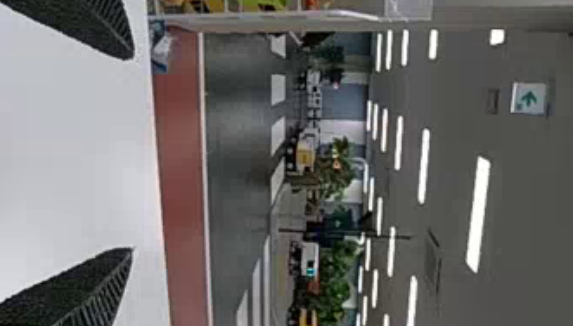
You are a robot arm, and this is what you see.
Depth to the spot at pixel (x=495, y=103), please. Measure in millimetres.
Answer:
3730 millimetres.
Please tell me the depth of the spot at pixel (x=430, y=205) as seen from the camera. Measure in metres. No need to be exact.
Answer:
5.91 metres.
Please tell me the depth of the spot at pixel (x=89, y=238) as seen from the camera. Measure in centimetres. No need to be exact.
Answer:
37 centimetres.
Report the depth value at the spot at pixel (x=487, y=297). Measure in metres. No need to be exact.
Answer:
3.92 metres.
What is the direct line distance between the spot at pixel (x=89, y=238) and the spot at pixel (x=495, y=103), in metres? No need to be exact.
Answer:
4.12 metres.
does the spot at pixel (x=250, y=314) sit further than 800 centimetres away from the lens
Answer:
No.
